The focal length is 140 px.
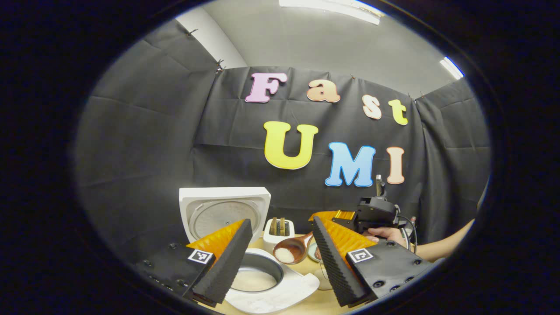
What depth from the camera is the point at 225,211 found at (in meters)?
0.318

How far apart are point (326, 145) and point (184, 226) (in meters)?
0.900

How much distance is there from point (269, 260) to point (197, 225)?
258 millimetres

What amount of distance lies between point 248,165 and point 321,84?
0.912 m

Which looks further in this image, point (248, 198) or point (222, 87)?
point (222, 87)

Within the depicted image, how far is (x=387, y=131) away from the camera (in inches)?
34.01

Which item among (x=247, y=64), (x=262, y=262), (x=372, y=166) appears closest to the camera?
(x=262, y=262)

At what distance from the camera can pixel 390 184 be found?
0.836 metres

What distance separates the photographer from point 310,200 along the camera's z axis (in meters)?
0.873

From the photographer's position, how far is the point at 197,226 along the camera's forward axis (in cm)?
26.5

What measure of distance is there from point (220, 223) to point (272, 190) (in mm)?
578

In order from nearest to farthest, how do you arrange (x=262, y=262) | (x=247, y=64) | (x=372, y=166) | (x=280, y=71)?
(x=262, y=262), (x=372, y=166), (x=280, y=71), (x=247, y=64)

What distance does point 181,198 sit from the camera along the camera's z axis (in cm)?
22.1

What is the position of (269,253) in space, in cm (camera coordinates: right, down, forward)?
(-4.0, 35.9, 36.9)

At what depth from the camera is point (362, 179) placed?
86.3cm

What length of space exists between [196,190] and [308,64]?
271.2cm

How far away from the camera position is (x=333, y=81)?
0.931 metres

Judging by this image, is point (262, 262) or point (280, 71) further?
point (280, 71)

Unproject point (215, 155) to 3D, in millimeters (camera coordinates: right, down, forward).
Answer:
(-456, -37, 889)

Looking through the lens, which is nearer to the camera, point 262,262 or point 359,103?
point 262,262

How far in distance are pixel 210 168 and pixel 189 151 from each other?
206 mm

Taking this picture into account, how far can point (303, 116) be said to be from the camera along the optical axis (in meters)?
0.928

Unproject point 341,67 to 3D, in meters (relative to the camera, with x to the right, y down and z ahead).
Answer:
(1.078, -1.857, 1.782)
